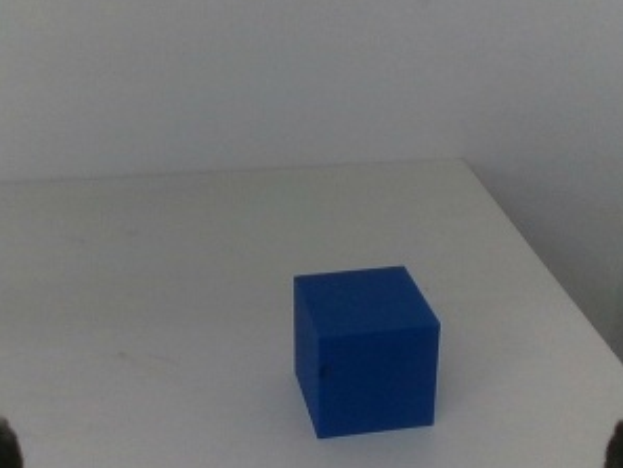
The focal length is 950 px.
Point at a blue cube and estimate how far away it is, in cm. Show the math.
Location: (366, 324)
Endpoints: (360, 272), (375, 430)
Apparent size = sqrt((375 - 360)^2 + (430 - 272)^2) = 159 px
True size ≈ 6.8 cm
Distance = focal length * true size / apparent size = 950 * 6.8 / 159 = 40.6 cm
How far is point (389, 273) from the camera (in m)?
0.423
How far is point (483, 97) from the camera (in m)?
0.664
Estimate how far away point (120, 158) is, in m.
0.654
